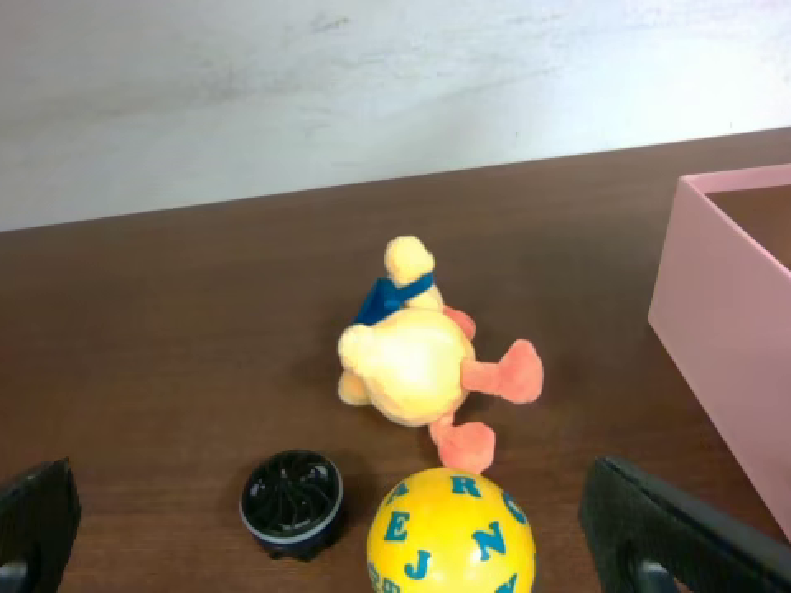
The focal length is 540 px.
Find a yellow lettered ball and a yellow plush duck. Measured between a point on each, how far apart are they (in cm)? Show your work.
Yellow lettered ball: pixel (450, 536), depth: about 20.6 cm
Yellow plush duck: pixel (414, 371), depth: about 28.4 cm
Gap across the image: about 5.3 cm
Depth gap = 28.4 - 20.6 = 7.8 cm
Straight-line distance = sqrt(gap across the image^2 + depth gap^2) = sqrt(5.3^2 + 7.8^2) = 9.4 cm
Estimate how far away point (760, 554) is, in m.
0.060
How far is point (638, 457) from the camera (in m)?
0.275
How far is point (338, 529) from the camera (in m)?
0.268
